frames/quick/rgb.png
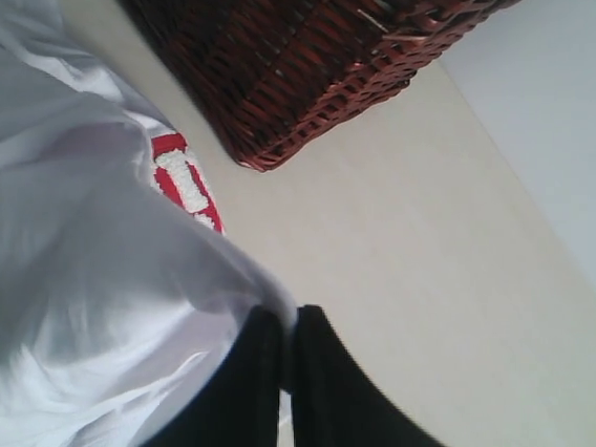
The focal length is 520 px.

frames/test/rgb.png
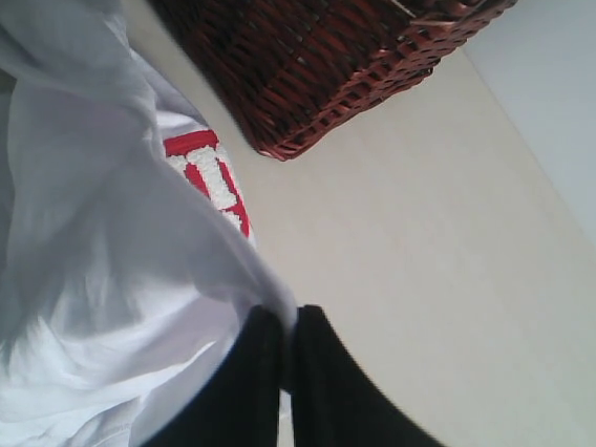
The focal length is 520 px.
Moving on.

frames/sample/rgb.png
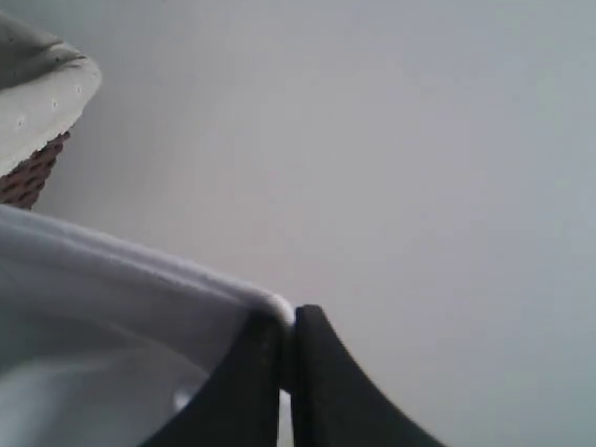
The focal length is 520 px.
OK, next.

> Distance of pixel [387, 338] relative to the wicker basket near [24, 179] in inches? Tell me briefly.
Straight line: 17.0 inches.
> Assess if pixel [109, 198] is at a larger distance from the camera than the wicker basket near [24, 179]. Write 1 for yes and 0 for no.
1
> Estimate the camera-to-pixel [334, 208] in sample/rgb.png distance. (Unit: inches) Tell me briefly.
About 22.8 inches from the camera.
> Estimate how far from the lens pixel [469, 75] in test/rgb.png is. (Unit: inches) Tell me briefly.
That's 24.3 inches.
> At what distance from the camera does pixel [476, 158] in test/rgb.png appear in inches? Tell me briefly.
I'd say 22.6 inches.
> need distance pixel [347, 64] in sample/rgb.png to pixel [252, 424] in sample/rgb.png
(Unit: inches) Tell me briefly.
Close to 19.4 inches.
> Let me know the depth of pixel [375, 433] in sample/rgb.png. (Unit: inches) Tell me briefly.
Pixel [375, 433] in sample/rgb.png sits about 2.8 inches away.
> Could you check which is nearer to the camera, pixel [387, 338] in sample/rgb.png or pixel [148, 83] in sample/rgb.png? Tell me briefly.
Pixel [148, 83] in sample/rgb.png, by the look of it.
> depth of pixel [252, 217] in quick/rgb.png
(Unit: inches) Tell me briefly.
That's 17.4 inches.
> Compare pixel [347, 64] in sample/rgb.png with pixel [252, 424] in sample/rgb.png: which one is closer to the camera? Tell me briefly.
It's pixel [252, 424] in sample/rgb.png.
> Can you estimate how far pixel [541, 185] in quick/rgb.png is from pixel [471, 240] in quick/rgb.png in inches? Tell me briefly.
Estimated: 5.1 inches.
